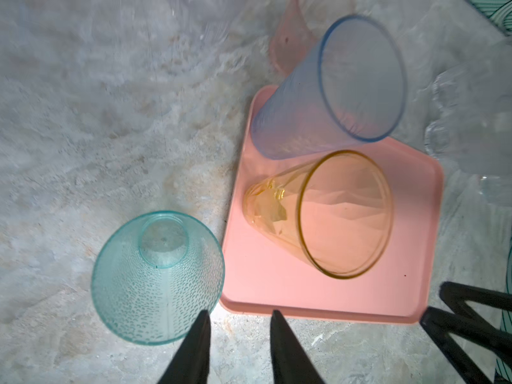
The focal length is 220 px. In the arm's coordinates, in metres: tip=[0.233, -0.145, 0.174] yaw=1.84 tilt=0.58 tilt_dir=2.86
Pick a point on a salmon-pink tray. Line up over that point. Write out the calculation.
Salmon-pink tray: at (403, 266)
Where the gripper would land: (192, 248)
Gap right in the picture: about 0.352 m
Gap up in the picture: about -0.054 m
Picture right, in the arm's axes = (cos(yaw), sin(yaw)) = (cos(1.84), sin(1.84)) = (-0.266, 0.964)
Picture up, in the arm's axes = (-sin(yaw), cos(yaw)) = (-0.964, -0.266)
Move = gap right * picture right + gap up * picture up = 0.352 * (-0.266, 0.964) + (-0.054) * (-0.964, -0.266) = (-0.042, 0.354) m
Target = tip + move = (0.233, -0.145) + (-0.042, 0.354) = (0.191, 0.209) m
Distance to move = sqrt((-0.042)^2 + 0.354^2) = 0.356 m
Lined up before the move (within 0.02 m)? 0.356 >= 0.02, so no
